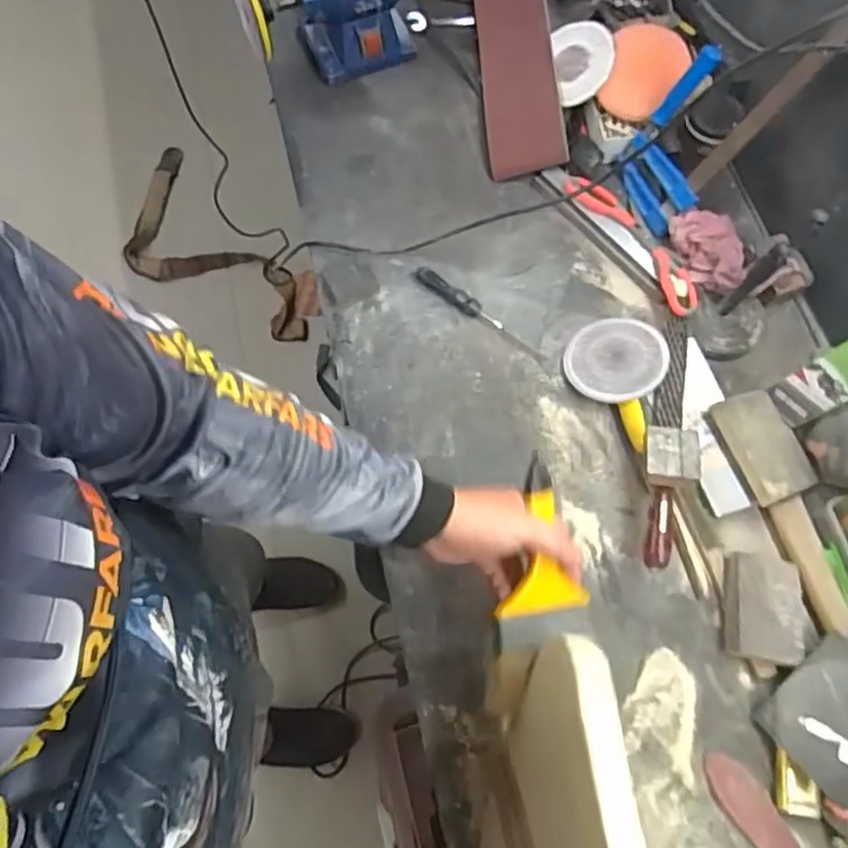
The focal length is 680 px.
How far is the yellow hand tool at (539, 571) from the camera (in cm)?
61.8
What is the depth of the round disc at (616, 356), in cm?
80.0
